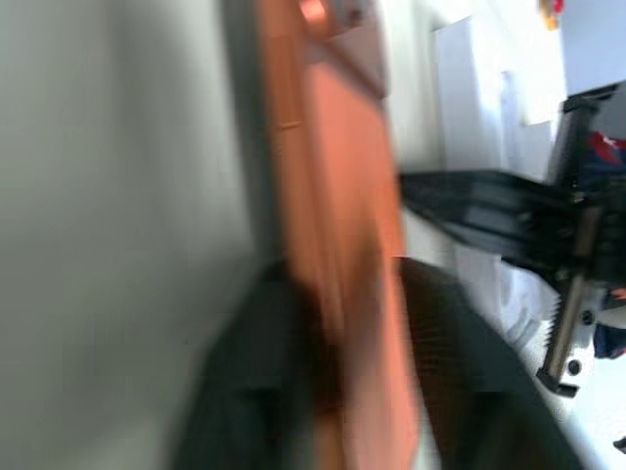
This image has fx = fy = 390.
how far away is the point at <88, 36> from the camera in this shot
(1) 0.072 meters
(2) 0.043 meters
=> 1
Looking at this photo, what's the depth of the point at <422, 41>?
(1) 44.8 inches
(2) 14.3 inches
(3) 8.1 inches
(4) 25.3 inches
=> 3
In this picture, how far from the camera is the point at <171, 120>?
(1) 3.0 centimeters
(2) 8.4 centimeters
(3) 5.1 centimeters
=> 2
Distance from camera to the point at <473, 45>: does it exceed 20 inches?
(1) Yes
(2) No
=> 2
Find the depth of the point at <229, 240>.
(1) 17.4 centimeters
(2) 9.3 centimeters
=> 2
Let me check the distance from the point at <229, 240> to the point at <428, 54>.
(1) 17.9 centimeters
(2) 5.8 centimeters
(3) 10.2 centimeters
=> 1
